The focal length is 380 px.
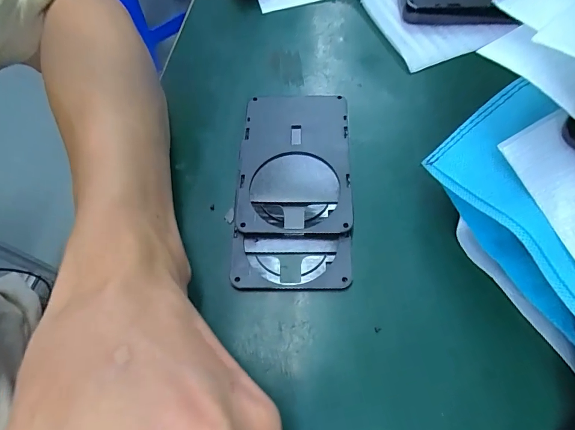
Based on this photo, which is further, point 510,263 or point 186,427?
point 510,263

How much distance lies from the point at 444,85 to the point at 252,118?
0.454ft

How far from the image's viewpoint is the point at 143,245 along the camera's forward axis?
0.16 metres

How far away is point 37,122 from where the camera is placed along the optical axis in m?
0.32

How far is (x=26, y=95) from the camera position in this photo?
0.29 metres

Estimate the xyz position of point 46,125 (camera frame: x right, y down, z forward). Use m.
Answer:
(-0.208, -0.077, 0.323)

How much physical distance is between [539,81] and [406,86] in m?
0.13

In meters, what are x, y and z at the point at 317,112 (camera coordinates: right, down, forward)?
(0.020, -0.069, 0.251)

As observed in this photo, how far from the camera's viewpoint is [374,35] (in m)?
0.28

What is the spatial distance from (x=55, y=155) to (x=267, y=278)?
271 millimetres

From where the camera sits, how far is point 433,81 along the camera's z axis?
0.27m

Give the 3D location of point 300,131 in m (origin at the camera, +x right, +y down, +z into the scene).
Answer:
(0.008, -0.055, 0.246)

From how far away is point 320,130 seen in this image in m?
0.24

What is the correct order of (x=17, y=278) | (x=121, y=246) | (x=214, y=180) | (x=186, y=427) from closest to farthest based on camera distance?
(x=186, y=427), (x=121, y=246), (x=214, y=180), (x=17, y=278)

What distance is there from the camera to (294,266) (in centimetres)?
21.1

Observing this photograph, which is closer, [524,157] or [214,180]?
[524,157]

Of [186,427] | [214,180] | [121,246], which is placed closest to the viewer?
[186,427]

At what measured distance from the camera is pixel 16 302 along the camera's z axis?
0.39 metres

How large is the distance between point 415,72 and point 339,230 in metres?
0.14

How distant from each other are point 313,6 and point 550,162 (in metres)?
0.23

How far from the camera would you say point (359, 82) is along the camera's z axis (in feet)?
0.87

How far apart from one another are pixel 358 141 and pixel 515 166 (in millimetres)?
104

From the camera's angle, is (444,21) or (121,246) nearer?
(121,246)
